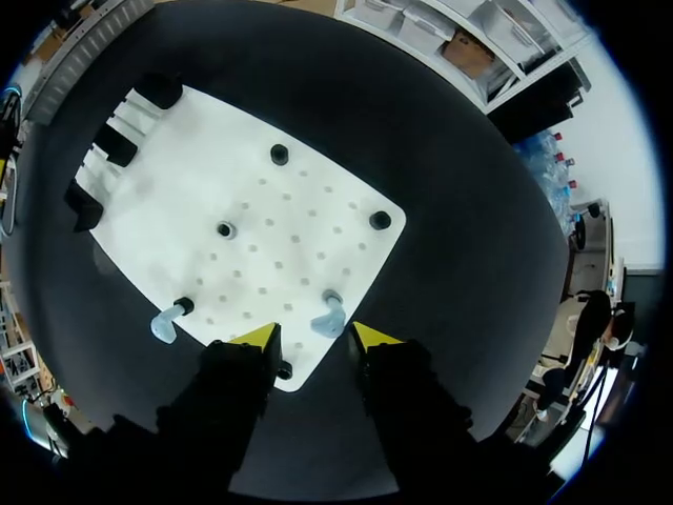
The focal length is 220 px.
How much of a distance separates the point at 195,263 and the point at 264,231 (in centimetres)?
5.4

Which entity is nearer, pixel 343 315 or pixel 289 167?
pixel 343 315

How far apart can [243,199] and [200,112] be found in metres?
0.09

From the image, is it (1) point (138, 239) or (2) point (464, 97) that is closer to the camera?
(1) point (138, 239)

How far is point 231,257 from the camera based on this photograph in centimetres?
13.7

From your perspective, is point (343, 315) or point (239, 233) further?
point (239, 233)

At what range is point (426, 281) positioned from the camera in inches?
6.38

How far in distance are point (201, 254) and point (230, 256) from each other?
2.2 centimetres

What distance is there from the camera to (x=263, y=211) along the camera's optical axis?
0.14 m

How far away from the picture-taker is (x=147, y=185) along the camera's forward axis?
127 mm

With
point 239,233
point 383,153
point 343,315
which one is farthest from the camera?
point 383,153

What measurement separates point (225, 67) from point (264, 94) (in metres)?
0.06

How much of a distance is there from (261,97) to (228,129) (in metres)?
0.04

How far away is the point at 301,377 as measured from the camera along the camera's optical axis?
5.51 inches

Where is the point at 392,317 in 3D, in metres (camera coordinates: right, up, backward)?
(0.053, -0.054, -0.157)

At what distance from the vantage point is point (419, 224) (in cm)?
16.2

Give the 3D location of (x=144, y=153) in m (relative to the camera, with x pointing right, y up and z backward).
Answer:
(-0.146, 0.076, -0.126)

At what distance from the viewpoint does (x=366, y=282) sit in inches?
5.86

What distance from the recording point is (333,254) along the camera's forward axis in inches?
5.75

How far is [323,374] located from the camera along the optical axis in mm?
149

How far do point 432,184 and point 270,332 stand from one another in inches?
6.41

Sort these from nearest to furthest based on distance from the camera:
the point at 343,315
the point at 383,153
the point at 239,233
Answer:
the point at 343,315
the point at 239,233
the point at 383,153

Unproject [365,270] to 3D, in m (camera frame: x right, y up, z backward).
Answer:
(0.029, -0.017, -0.149)
